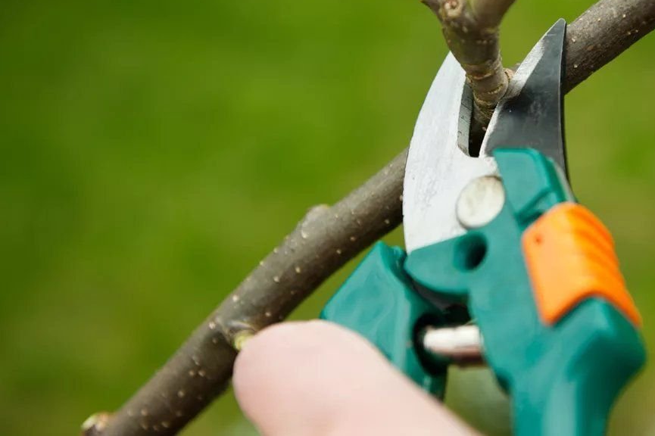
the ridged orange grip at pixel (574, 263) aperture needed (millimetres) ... 20
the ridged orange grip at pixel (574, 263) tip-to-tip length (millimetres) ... 32
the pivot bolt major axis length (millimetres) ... 14
